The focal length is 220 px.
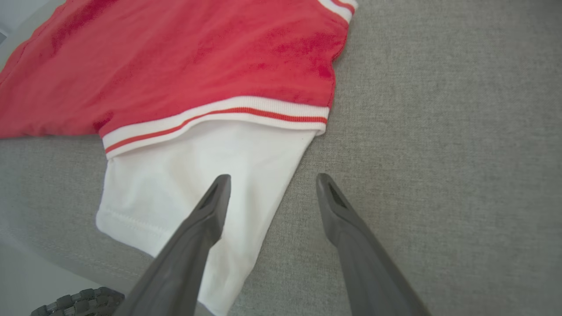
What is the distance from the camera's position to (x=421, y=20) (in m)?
0.130

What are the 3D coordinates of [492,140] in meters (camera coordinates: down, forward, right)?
(-0.009, 0.108, 0.112)

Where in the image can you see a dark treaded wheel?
[79,303]

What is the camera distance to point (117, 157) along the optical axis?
0.469 ft

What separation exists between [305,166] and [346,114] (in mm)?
40

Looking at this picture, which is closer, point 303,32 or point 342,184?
point 342,184

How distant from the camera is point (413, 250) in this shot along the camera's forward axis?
0.104 meters

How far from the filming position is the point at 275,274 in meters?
0.117

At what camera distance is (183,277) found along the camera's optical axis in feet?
0.198

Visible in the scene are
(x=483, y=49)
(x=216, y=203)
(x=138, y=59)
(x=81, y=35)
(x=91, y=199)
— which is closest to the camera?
(x=216, y=203)

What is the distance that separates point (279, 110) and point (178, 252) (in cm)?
9.0

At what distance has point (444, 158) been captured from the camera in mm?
112

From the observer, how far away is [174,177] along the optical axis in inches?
5.16

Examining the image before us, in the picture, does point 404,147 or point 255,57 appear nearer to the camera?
point 404,147

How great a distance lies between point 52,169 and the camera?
0.547 ft

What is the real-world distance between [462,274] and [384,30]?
5.58 inches

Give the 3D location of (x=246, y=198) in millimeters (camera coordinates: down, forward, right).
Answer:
(24, 124, -19)

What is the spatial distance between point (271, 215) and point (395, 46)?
0.125 metres
